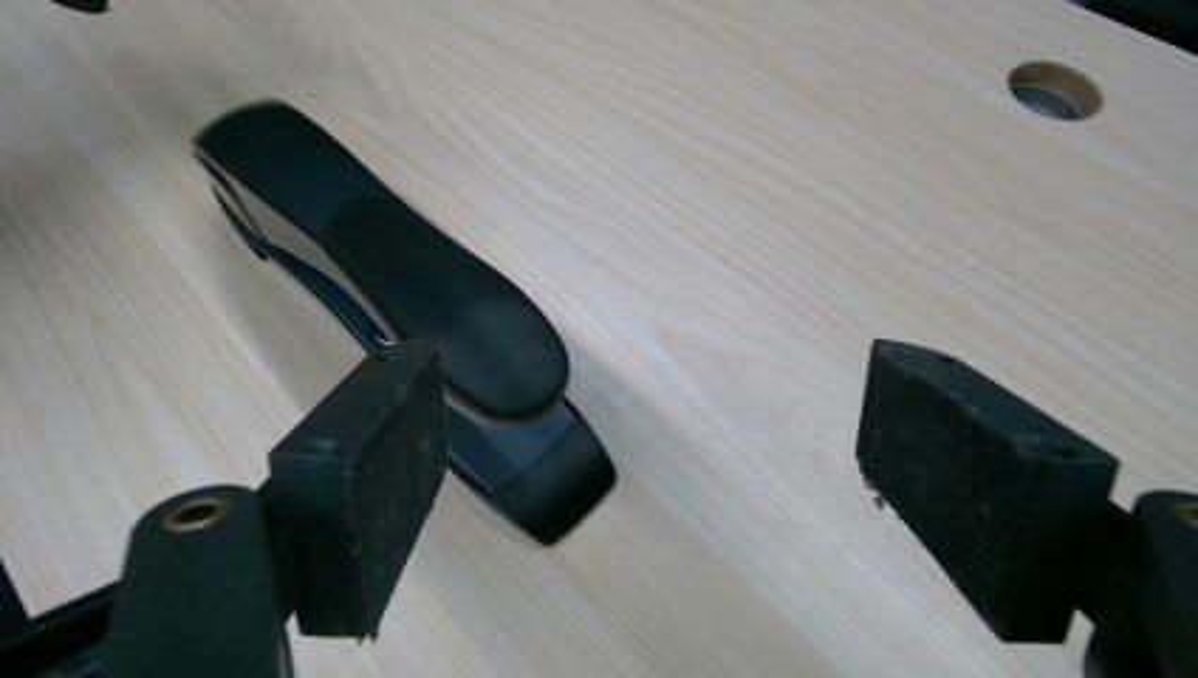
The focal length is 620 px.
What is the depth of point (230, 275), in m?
0.287
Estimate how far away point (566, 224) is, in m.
0.299
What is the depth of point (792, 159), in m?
0.319
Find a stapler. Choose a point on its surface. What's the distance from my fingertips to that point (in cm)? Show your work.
Where the fingertips would meet: at (646, 374), depth ≈ 11.2 cm
Stapler: at (402, 283), depth ≈ 19.4 cm
Ahead = object depth − fingertip depth = 19.4 − 11.2 = 8.2 cm
Right of the fingertips ≈ -7.0 cm
Down from the fingertips ≈ -2.4 cm
Distance = √(ahead² + right² + down²) = √(8.2² + (-7.0)² + (-2.4)²) = 11.0 cm
